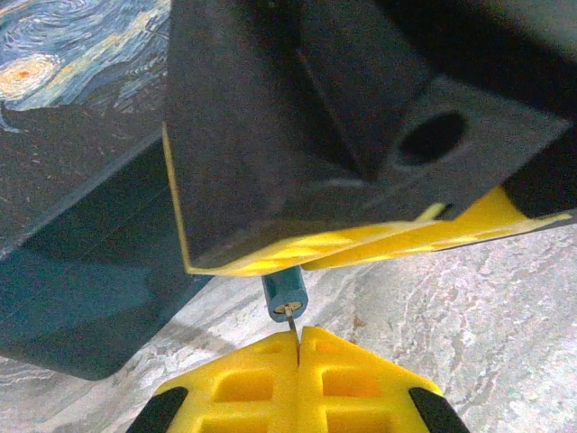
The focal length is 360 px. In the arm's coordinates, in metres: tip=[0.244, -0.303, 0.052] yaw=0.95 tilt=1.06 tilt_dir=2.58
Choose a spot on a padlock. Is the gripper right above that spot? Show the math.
Padlock: at (286, 292)
Going straight down, the gripper lands at: (297, 350)
Gap right in the image ≈ -0.002 m
Gap up in the image ≈ 0.015 m
Image right, in the arm's axes = (cos(yaw), sin(yaw)) = (cos(0.95), sin(0.95)) = (0.582, 0.813)
Image up, in the arm's axes = (-sin(yaw), cos(yaw)) = (-0.813, 0.582)
Move = gap right × image right + gap up × image up = -0.002 × (0.582, 0.813) + 0.015 × (-0.813, 0.582) = (-0.013, 0.007) m
New position = tip + move = (0.244, -0.303) + (-0.013, 0.007) = (0.231, -0.296) m
Length of the move = √((-0.013)² + 0.007²) = 0.015 m
Lined up (within 0.02 m)? 0.015 < 0.02, so yes
